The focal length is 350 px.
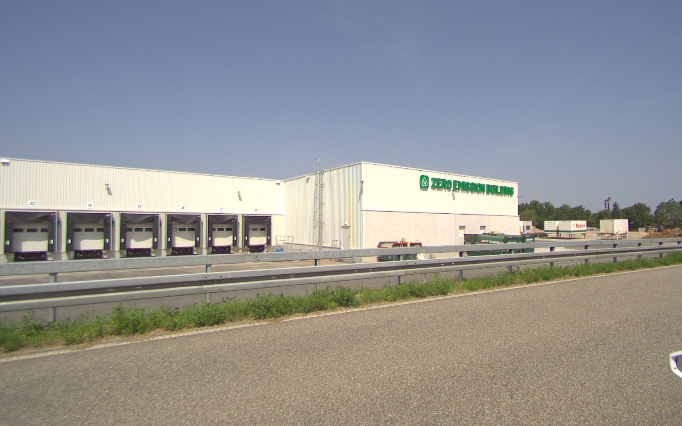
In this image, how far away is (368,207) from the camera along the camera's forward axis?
102ft

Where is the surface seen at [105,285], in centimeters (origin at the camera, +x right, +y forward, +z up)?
(-1164, 1758, -343)

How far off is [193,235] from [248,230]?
614 centimetres

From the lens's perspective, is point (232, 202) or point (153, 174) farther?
point (232, 202)

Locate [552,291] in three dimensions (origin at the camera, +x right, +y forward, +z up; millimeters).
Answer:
(4267, 7110, -1532)

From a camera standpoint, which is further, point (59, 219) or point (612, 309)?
point (59, 219)

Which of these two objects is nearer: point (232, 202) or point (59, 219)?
point (59, 219)

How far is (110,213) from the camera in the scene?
33787mm

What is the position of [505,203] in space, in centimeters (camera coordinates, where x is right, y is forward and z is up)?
(2037, 4363, 108)

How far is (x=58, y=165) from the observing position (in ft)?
104

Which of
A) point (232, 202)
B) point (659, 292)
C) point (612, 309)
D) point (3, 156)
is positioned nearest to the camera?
point (612, 309)

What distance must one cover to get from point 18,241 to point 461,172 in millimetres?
42175

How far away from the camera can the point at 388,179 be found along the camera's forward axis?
32.6 metres

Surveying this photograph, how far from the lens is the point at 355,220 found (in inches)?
1234

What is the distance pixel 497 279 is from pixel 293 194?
3456cm

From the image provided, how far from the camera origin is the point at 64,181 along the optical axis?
105ft

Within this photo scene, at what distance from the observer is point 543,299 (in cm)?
645

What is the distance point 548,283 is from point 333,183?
27070 mm

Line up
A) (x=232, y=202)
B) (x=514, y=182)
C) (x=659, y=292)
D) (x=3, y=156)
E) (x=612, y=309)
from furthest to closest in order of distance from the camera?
(x=514, y=182) → (x=232, y=202) → (x=3, y=156) → (x=659, y=292) → (x=612, y=309)

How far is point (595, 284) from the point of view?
789 centimetres

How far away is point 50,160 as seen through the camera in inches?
1240

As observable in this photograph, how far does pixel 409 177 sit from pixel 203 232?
22.7 m

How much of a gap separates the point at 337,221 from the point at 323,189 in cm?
407
